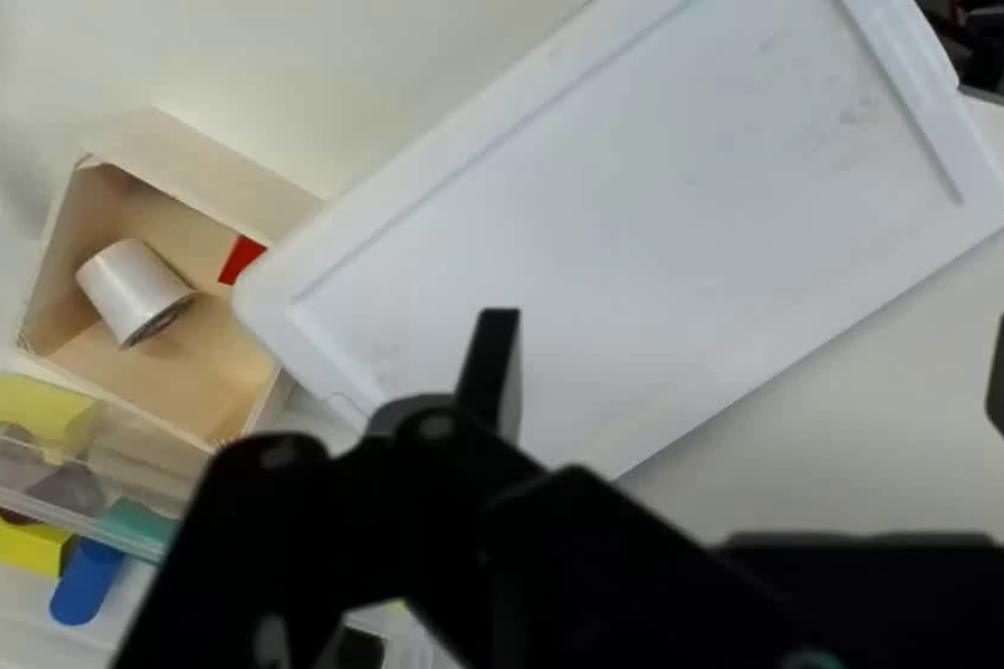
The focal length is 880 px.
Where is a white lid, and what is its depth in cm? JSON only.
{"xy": [630, 190], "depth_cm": 41.2}
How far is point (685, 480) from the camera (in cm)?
51.1
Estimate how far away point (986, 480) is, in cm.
48.7
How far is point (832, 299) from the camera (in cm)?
43.1
